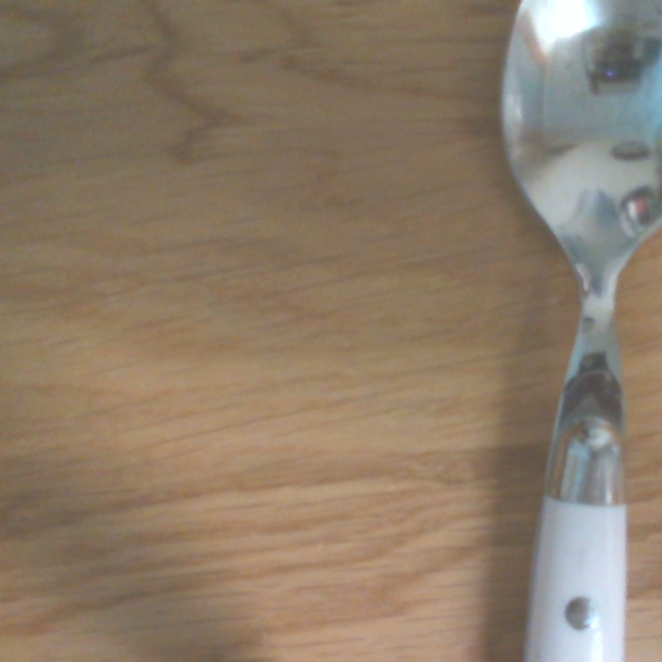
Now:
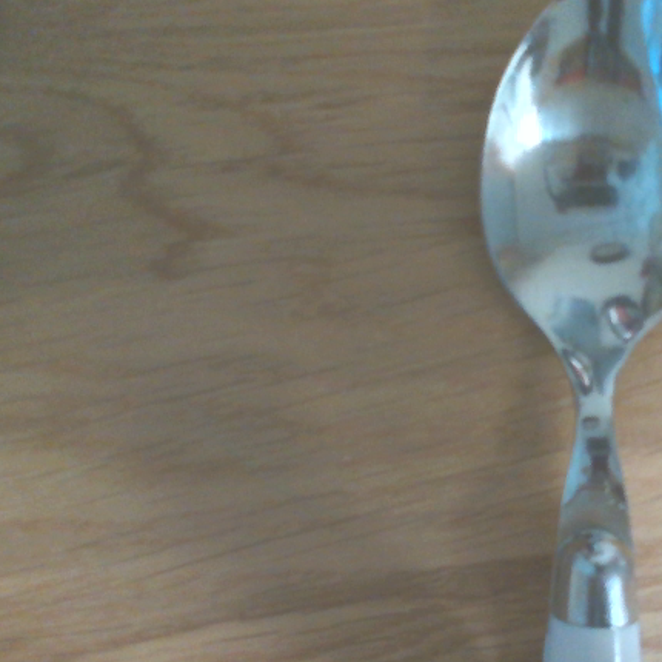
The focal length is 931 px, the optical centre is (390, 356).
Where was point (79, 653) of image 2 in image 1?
[86, 512]
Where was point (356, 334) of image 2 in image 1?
[360, 227]
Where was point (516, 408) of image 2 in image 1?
[508, 305]
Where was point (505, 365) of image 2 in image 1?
[500, 263]
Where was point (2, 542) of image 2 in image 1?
[18, 404]
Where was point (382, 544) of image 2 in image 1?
[375, 426]
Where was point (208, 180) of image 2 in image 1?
[227, 72]
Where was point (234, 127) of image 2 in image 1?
[255, 21]
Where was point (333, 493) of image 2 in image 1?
[331, 376]
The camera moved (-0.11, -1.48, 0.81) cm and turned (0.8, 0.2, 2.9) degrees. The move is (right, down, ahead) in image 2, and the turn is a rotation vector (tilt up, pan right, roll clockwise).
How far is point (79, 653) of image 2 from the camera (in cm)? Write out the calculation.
In image 1: (86, 512)
Lens distortion: small
Without the rotation = (86, 512) rotated by (-0.8, -0.2, -2.9) degrees = (90, 541)
Parallax in y = 541 - 653 = -112 px
Pixels from centre = 541 - 356 = 185 px
Depth = (focal length * move down - pixels from centre * move ahead) / parallax = (931 * (-1.48) - 185 * 0.81) / (-112) = (-1377.88 - 149.85) / (-112) = -1527.73 / (-112) = 13.6 cm
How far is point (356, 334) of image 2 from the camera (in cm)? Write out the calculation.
In image 1: (360, 227)
Lens distortion: small
Without the rotation = (360, 227) rotated by (-0.8, -0.2, -2.9) degrees = (351, 242)
Parallax in y = 242 - 334 = -92 px
Pixels from centre = 242 - 356 = -114 px
Depth = (focal length * move down - pixels from centre * move ahead) / parallax = (931 * (-1.48) - (-114) * 0.81) / (-92) = (-1377.88 - (-92.34)) / (-92) = -1285.54 / (-92) = 14.0 cm
